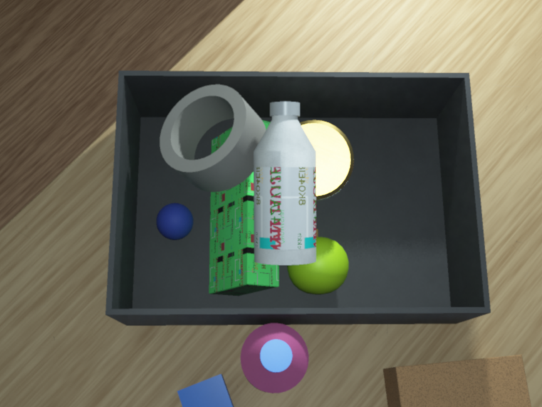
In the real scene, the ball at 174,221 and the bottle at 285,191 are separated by 6.6 inches, point to point.
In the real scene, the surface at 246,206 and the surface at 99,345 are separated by 9.3 inches, point to point.
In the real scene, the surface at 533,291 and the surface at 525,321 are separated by 1.5 inches, point to point.
